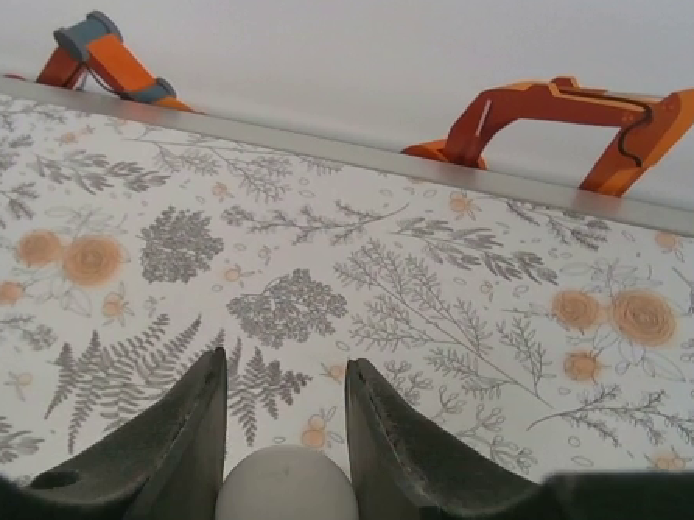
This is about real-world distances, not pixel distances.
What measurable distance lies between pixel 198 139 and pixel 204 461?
393mm

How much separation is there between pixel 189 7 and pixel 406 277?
0.243 meters

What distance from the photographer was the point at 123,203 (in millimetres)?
431

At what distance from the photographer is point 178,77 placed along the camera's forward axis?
1.597ft

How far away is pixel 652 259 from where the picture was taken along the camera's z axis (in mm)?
424

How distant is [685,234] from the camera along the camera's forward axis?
1.457 feet

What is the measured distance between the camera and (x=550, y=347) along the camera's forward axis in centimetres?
38.4

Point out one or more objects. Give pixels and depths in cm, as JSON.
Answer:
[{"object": "back wall", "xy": [341, 30], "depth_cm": 41.8}, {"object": "white cap", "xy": [287, 519], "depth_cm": 11.4}]

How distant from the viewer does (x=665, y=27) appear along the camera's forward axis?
37.0cm

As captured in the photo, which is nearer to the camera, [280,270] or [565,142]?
[280,270]

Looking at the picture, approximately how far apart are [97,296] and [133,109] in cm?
18.2

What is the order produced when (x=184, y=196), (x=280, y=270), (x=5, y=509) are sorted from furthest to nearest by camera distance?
(x=184, y=196) > (x=280, y=270) > (x=5, y=509)

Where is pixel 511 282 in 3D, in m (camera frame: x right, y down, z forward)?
(0.106, 0.015, 0.409)

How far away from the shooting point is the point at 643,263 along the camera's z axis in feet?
1.382

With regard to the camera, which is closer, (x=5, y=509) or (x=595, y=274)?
(x=5, y=509)

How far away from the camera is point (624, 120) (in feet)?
1.397

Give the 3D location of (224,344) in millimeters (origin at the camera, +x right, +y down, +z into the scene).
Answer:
(-76, 53, 375)

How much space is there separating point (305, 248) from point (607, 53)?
0.221 m
